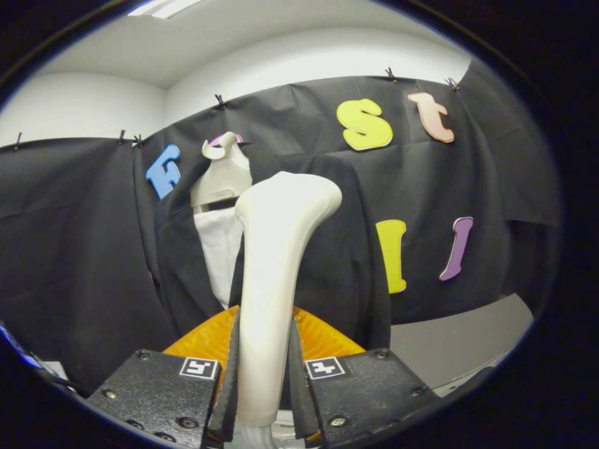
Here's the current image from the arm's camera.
Q1. Checking: how far is the hanging jacket near (x=337, y=262) from my camera right now?
A: 10.1 cm
B: 16.2 cm
C: 25.8 cm
A1. C: 25.8 cm

Q2. From the camera, how far is pixel (x=344, y=207)?
A: 27.1 cm
B: 56.5 cm
A2. A: 27.1 cm

Q3. Depth reading at pixel (x=149, y=158)?
A: 165.0 cm
B: 79.5 cm
C: 342.7 cm
A3. B: 79.5 cm

Q4. Find the distance between pixel (x=120, y=266) and the camera.
A: 103.4 cm
B: 63.3 cm
A4. B: 63.3 cm

Q5. Judge whether the garment steamer near (x=274, y=274) lies more than 7 cm away from the camera.
A: No
B: Yes
A5. B: Yes

Q6. Quick one: pixel (x=344, y=268) or pixel (x=143, y=139), which is farther out from the camera?
A: pixel (x=143, y=139)
B: pixel (x=344, y=268)
A6. A: pixel (x=143, y=139)

